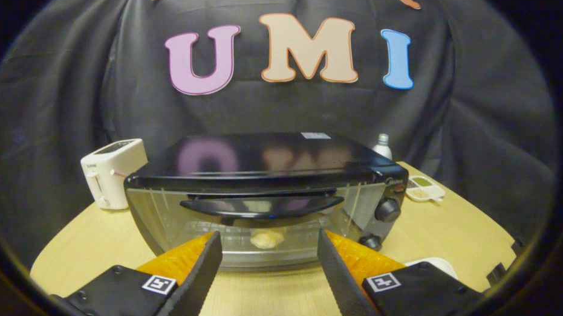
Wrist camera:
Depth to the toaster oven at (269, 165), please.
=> Around 20.9 centimeters.
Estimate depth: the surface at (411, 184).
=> Around 50.9 centimeters.
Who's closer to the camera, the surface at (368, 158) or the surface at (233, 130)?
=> The surface at (368, 158).
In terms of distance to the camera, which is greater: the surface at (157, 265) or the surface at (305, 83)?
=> The surface at (305, 83).
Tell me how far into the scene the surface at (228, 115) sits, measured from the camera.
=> Around 66.7 centimeters.
